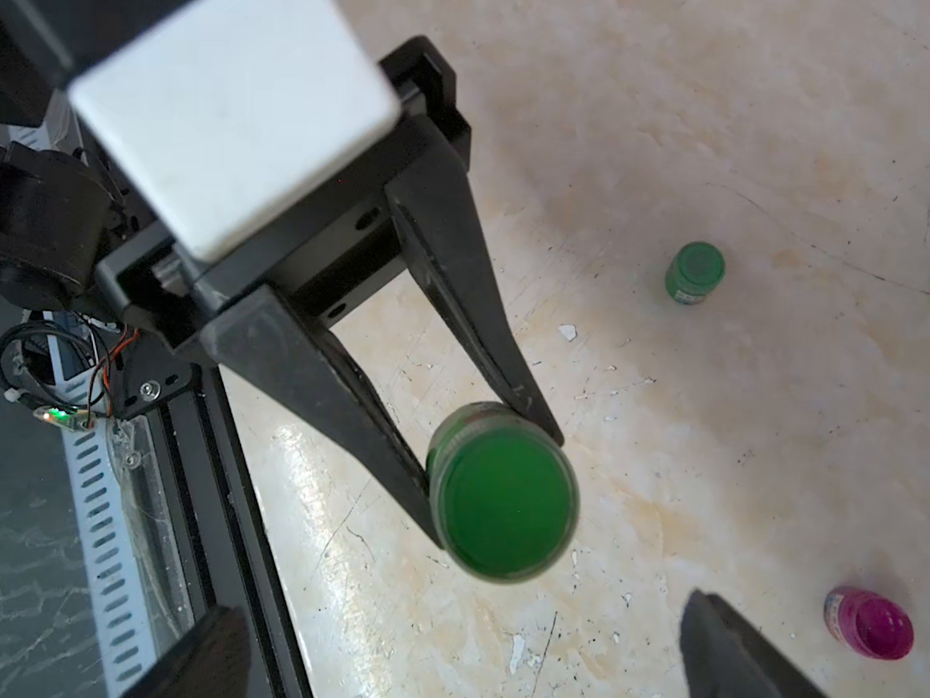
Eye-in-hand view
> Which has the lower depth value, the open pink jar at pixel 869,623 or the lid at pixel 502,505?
the lid
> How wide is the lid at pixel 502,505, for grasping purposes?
3.2 cm
